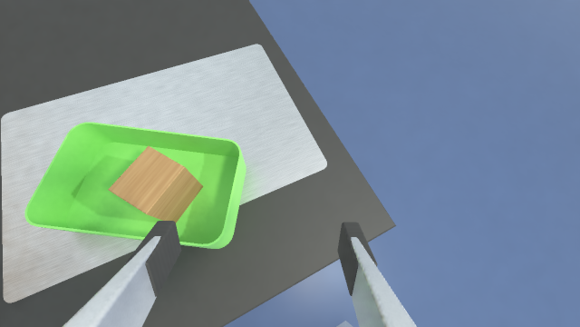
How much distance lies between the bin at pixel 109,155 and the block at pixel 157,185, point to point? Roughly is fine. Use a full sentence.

Measured in 3D, the distance from the bin at pixel 109,155 to the block at pixel 157,185 is 15 cm.

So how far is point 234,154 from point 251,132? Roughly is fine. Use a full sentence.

The Euclidean distance from point 234,154 to point 251,132 measures 5 cm.

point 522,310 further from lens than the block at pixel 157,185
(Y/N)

Y

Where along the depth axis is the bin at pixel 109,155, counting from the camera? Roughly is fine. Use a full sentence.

The bin at pixel 109,155 sits 33 cm from the camera.

